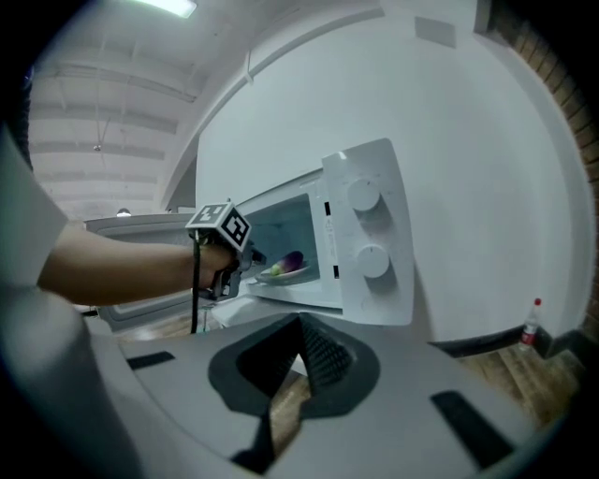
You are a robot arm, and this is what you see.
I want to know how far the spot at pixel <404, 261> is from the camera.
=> 0.138 meters
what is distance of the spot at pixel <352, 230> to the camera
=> 0.173 meters
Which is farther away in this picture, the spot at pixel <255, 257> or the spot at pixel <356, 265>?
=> The spot at pixel <255, 257>
